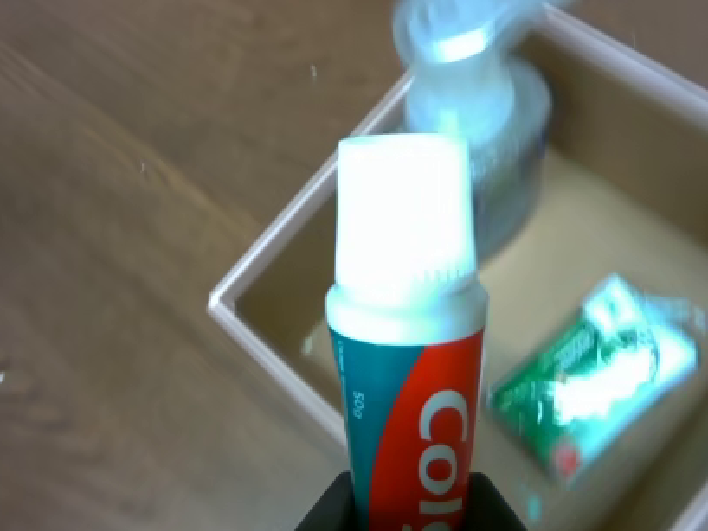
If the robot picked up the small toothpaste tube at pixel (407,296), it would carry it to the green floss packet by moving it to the right in the frame.
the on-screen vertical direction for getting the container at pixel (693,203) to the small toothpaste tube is down
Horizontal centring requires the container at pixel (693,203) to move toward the left.
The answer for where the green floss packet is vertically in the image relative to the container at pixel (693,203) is down.
